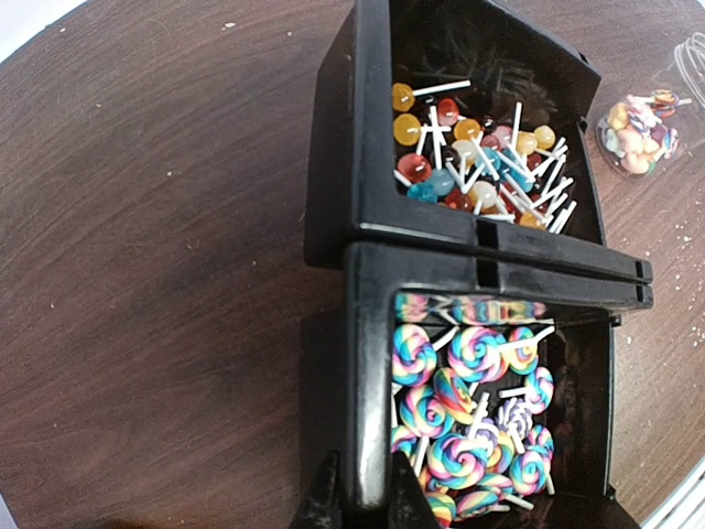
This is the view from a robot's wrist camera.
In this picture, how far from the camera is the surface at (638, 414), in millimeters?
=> 213
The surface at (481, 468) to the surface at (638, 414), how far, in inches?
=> 6.8
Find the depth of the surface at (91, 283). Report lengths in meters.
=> 0.207
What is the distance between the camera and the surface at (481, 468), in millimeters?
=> 142
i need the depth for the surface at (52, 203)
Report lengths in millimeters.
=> 214
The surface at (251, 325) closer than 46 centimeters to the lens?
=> Yes.
